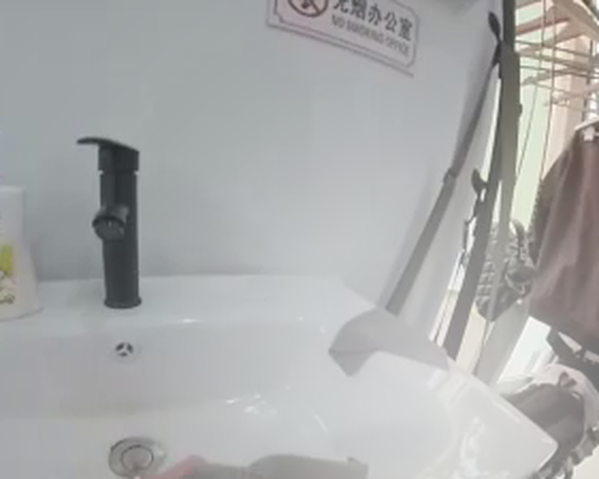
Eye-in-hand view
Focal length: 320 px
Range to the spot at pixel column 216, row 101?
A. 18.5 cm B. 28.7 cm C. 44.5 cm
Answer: C.
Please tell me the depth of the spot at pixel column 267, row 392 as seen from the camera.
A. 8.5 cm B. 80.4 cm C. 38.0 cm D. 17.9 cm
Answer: C.
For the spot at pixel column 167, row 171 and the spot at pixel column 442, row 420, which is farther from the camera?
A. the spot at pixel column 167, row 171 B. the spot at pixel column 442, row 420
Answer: A.
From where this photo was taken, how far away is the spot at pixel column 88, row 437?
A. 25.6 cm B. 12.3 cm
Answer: A.
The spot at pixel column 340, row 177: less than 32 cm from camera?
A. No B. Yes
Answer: A.
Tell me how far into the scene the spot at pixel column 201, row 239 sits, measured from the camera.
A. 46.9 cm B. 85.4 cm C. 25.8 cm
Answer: A.
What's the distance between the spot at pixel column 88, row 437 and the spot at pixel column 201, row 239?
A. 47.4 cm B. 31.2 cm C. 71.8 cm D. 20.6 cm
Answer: B.
